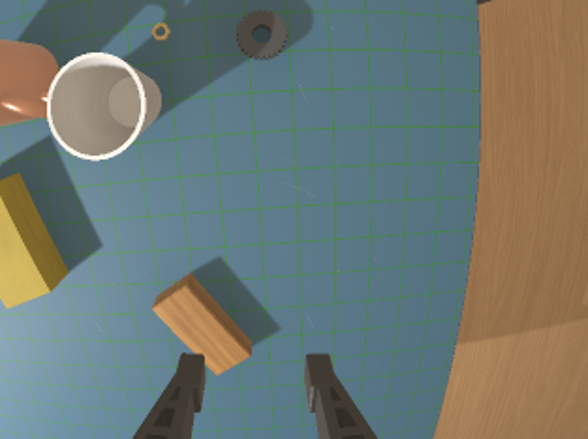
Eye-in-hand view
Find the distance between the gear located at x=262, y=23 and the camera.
Somewhere near 11.2in.

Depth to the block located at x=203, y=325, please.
It's about 13.8in away.

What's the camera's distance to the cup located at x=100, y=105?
11.5in, roughly.

